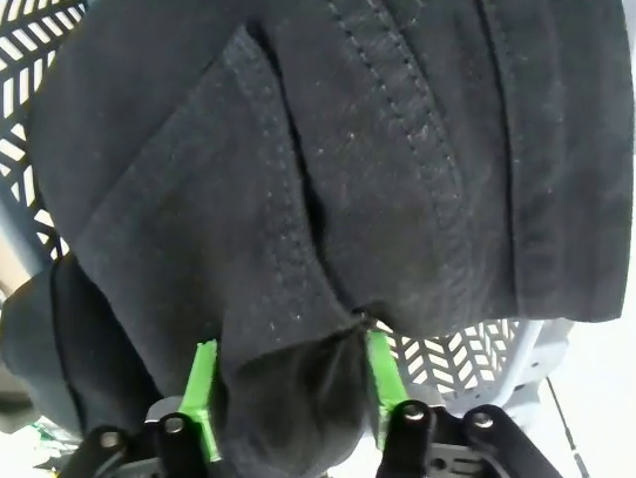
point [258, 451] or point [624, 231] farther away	point [258, 451]
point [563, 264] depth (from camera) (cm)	12.0
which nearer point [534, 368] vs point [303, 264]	point [303, 264]
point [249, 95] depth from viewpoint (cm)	9.5
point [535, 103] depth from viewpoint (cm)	8.8
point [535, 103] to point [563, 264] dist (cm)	5.8
